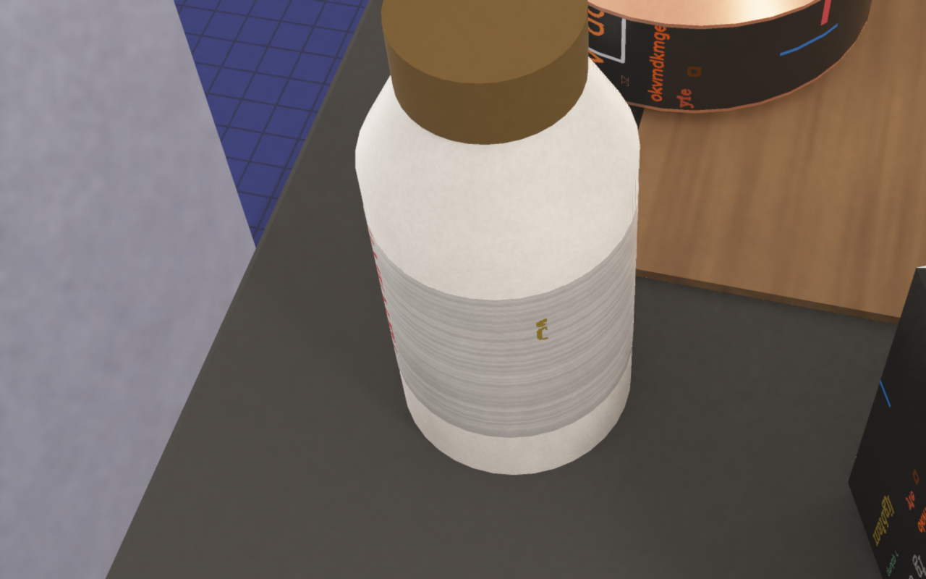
The bottle at pixel x=503, y=228 closer than 40 cm to the lens? Yes or no?
Yes.
Tell me the distance between the bottle at pixel x=503, y=228 and the surface at x=275, y=6. Round it. Answer in a sentence.
The segment joining the bottle at pixel x=503, y=228 and the surface at x=275, y=6 has a length of 126 cm.
How far is the surface at x=554, y=106 from me, looking through this camera? Round it. Answer in a sentence.
The surface at x=554, y=106 sits 20 cm from the camera.
What's the distance from my viewpoint to the surface at x=753, y=32? Round it. Answer in a sentence.
Looking through the camera, the surface at x=753, y=32 is about 30 cm away.
Which one is farther, camera-wise: the surface at x=524, y=398 or the surface at x=275, y=6? Answer in a sentence.
For the surface at x=524, y=398 versus the surface at x=275, y=6, the deeper object is the surface at x=275, y=6.
Distance of the surface at x=565, y=449 from the lens? Round it. Answer in a sentence.
The surface at x=565, y=449 is at a depth of 27 cm.
What depth does the camera see the surface at x=394, y=345 at? Round it. Answer in a sentence.
The distance from the camera to the surface at x=394, y=345 is 27 cm.
